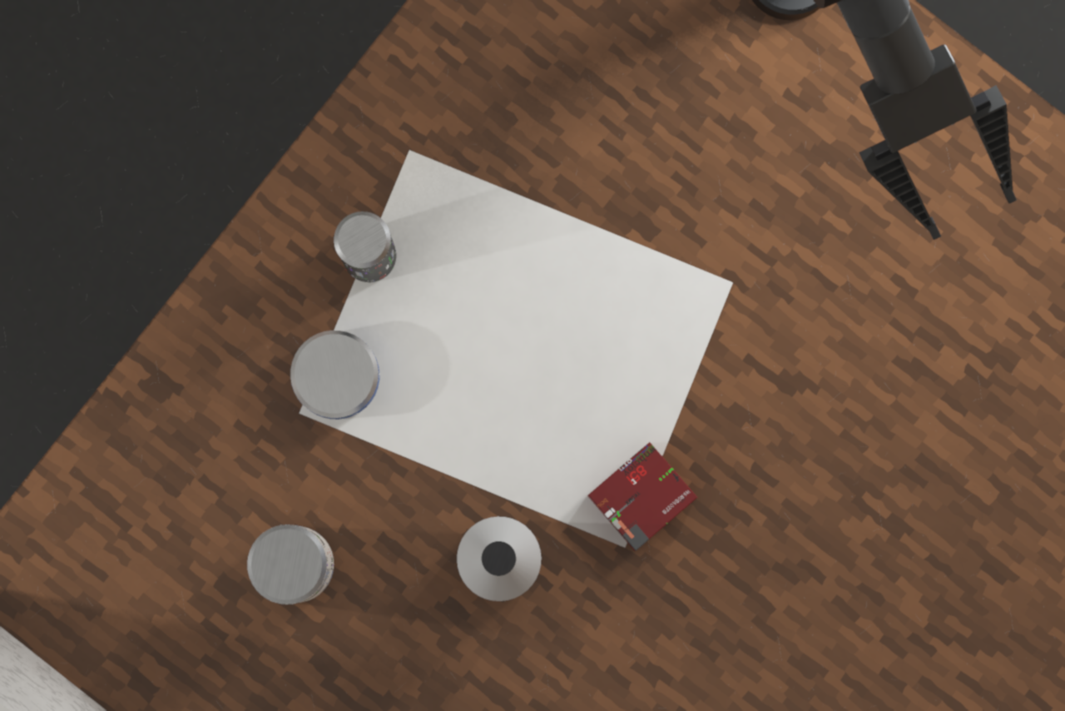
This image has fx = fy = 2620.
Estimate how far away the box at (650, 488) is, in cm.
252.5
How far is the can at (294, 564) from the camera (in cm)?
243.7
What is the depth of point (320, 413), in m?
2.524
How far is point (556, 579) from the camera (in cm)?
254.7
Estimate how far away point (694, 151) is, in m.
2.582
